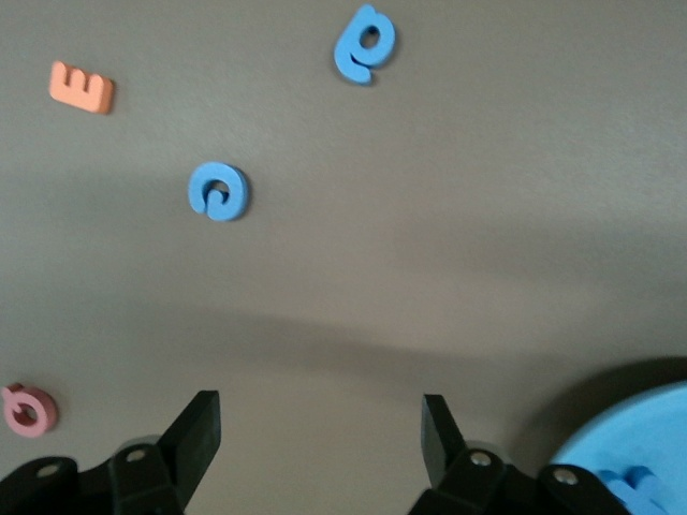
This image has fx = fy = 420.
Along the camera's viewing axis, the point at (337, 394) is 25 cm out.
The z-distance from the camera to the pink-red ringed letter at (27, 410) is 28 cm.
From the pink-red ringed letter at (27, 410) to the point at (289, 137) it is 26 cm.
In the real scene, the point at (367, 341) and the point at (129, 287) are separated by 15 cm, point to point.
